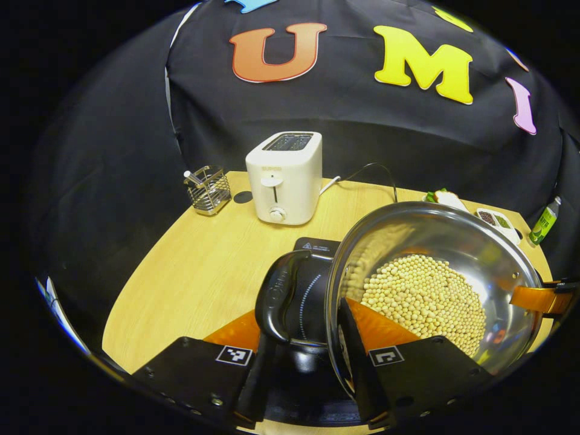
Estimate depth: the induction cooktop at [310, 284]. -> I'd say 234 mm.
For my depth test, please say which of the white toaster at [286, 176] and the black side handle at [278, 296] is the farther object. -> The white toaster is deeper.
Say the depth of pixel [237, 100]. -> Somewhere near 496 mm.
Where along the depth axis is the pot at [434, 284], counting from the camera? -> Its depth is about 160 mm.
Now determine: pixel [215, 276] or pixel [203, 146], which is farther from the camera? -> Pixel [203, 146] is further.
Compare the depth of pixel [395, 298] and pixel [350, 351]; which is closer to the camera? -> Pixel [350, 351], by the look of it.
Find the distance between pixel [267, 324] and the camera. -> The depth is 93 mm.
the depth at pixel [365, 335]? -> Its depth is about 78 mm.
